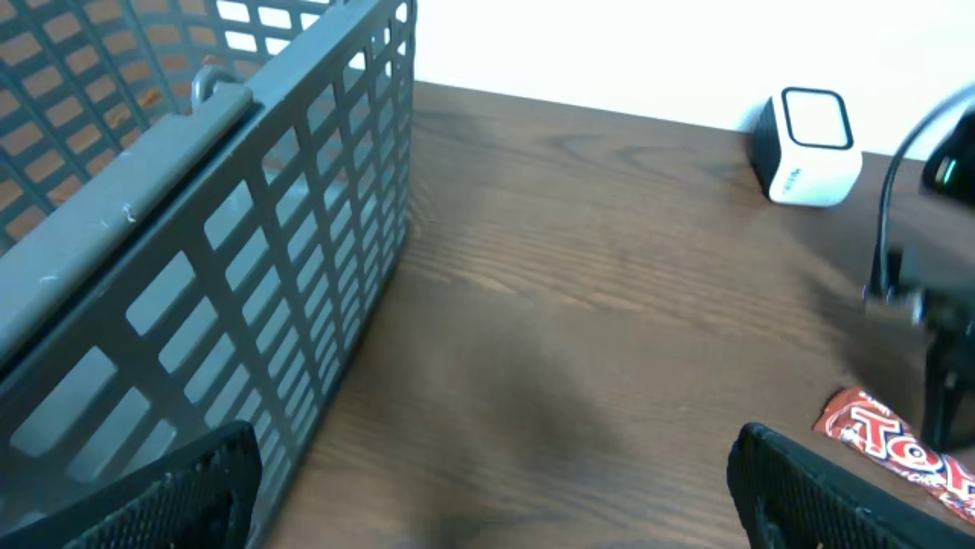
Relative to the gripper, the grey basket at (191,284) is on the left.
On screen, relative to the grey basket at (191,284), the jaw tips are lower.
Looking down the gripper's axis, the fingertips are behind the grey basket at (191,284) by 0.07 m.
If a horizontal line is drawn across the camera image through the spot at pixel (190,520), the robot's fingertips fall above it.
